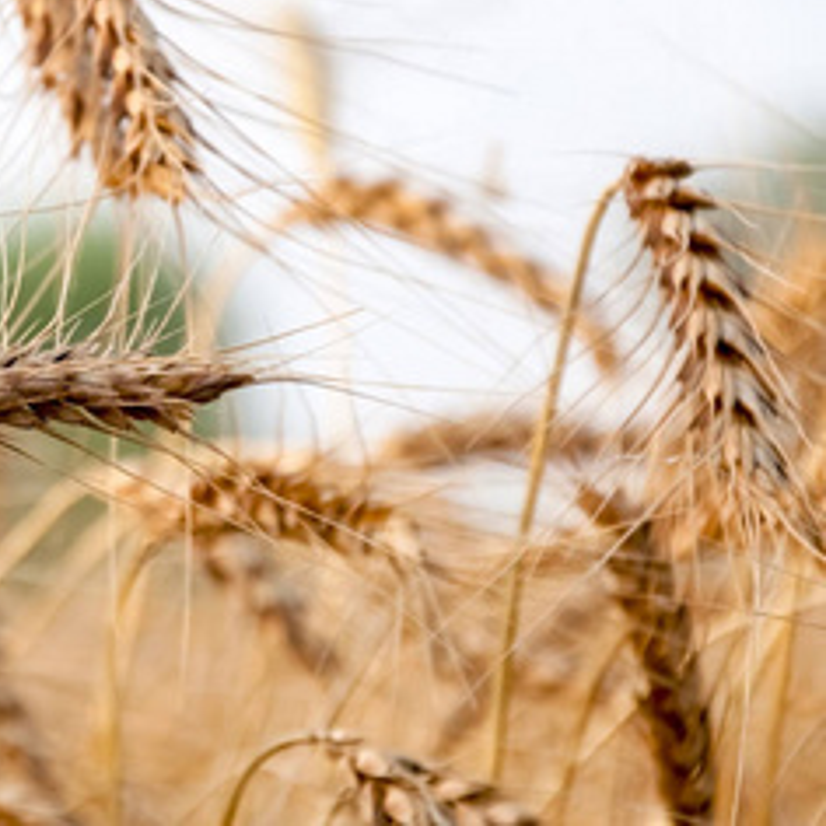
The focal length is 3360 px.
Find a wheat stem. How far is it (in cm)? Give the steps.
Position in the image: (533, 491)
Edge pixels: (491, 778), (603, 190)
Span in pixels = sqrt((603 - 491)^2 + (778 - 190)^2) = 599 px
Real span: about 14.2 cm
Depth = focal length * real span / span in pixels = 3360 * 14.2 / 599 = 79.7 cm
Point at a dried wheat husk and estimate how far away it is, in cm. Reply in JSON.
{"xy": [50, 390], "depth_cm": 61.9}
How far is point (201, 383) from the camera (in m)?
0.639
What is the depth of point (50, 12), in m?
0.779
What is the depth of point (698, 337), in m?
0.729
